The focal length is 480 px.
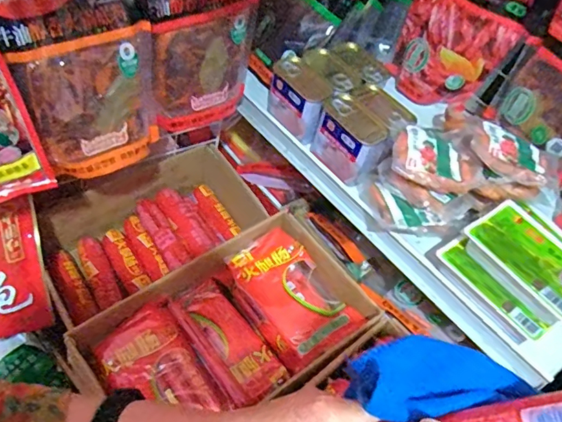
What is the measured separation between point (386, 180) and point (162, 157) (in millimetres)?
360

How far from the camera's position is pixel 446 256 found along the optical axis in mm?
613

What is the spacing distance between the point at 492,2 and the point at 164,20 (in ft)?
1.503

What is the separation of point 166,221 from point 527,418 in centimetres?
60.5

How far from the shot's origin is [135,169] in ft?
2.515

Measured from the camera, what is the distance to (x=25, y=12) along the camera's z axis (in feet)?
1.472

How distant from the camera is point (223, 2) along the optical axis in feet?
1.935

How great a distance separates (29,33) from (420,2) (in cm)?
57.0

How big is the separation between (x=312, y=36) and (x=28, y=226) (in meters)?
0.502

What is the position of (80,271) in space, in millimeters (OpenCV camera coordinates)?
(-317, 96, 719)

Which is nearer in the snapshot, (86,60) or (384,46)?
(86,60)

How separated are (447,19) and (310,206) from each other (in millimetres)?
354

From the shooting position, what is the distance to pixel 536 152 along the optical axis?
63.1 cm

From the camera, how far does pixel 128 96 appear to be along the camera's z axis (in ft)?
1.820

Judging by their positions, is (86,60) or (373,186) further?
(373,186)

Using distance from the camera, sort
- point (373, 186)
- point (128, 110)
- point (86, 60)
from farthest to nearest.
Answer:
point (373, 186)
point (128, 110)
point (86, 60)

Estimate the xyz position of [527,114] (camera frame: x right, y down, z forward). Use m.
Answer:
(0.338, -0.133, 0.732)

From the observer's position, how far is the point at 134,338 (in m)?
0.579

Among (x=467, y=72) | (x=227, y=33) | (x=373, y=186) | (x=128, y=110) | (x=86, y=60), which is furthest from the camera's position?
(x=467, y=72)

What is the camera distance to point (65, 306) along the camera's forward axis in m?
0.662

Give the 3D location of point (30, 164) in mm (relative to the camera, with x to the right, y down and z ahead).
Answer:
(-268, -49, 483)

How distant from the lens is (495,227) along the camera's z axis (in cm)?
60.1

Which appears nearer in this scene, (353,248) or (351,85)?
(351,85)
